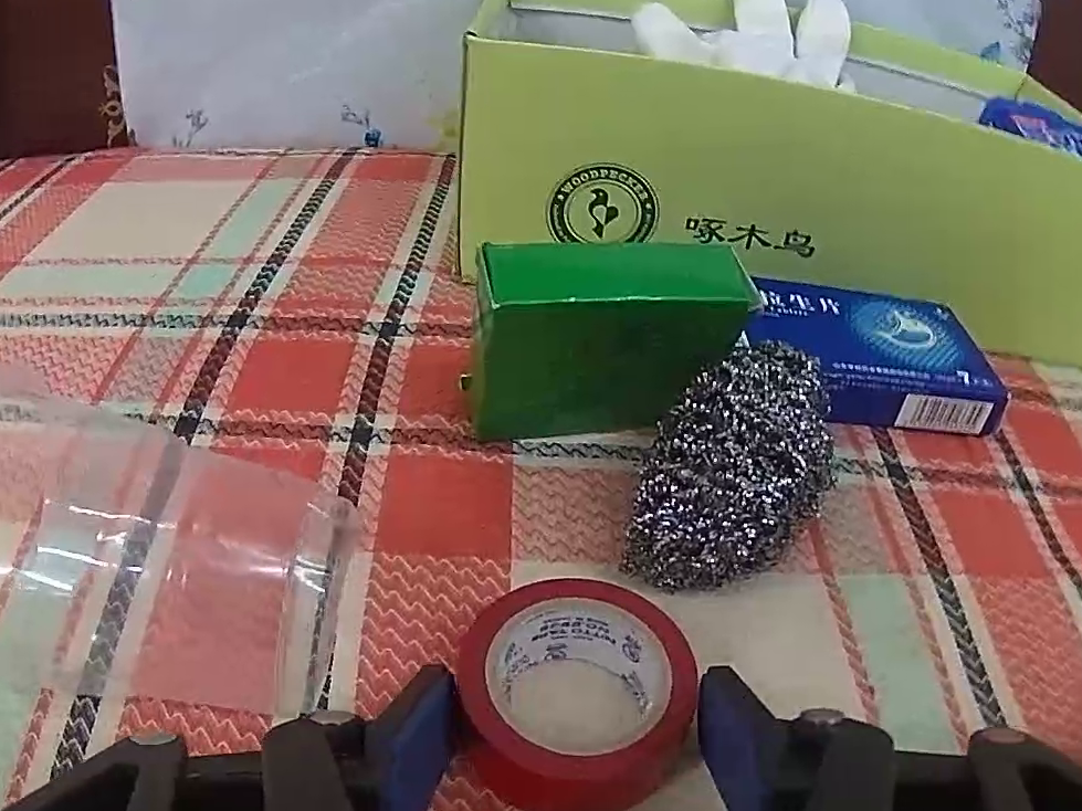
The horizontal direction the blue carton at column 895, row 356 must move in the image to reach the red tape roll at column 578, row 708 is left.
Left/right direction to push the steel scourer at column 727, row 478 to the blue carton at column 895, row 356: right.
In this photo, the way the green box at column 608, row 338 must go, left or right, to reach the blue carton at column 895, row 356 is right.
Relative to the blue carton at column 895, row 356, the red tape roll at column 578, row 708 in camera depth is closer.
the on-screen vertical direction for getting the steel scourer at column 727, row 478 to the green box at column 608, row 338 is up
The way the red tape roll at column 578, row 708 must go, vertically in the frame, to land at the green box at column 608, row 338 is up.
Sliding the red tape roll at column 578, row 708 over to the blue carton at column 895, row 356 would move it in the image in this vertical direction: up.
